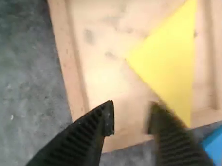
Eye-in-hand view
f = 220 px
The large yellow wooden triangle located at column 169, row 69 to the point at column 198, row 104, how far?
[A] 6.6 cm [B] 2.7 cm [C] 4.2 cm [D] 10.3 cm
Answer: [C]
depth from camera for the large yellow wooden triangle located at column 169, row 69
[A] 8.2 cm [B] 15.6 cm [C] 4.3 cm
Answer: [B]
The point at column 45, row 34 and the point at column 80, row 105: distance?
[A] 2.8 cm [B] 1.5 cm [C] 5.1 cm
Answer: [C]
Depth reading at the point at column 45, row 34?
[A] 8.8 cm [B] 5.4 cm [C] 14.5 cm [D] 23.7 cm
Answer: [C]
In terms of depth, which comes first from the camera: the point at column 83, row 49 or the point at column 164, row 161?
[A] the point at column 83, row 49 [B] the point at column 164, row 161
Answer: [B]
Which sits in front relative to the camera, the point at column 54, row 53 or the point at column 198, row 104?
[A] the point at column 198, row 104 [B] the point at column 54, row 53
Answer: [B]
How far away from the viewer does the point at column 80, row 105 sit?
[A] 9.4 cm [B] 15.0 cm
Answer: [B]
